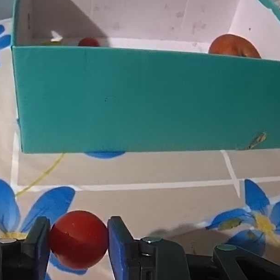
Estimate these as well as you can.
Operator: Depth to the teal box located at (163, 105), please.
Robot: Approx. 27.8 centimetres.
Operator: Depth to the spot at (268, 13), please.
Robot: Approx. 37.9 centimetres.
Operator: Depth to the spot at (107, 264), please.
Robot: Approx. 23.6 centimetres.
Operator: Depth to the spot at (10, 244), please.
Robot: Approx. 9.7 centimetres.
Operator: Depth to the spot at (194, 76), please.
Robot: Approx. 26.0 centimetres.
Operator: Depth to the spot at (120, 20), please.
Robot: Approx. 43.5 centimetres.
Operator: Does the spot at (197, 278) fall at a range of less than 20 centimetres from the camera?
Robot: Yes.
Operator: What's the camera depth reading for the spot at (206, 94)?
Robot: Approx. 27.6 centimetres.
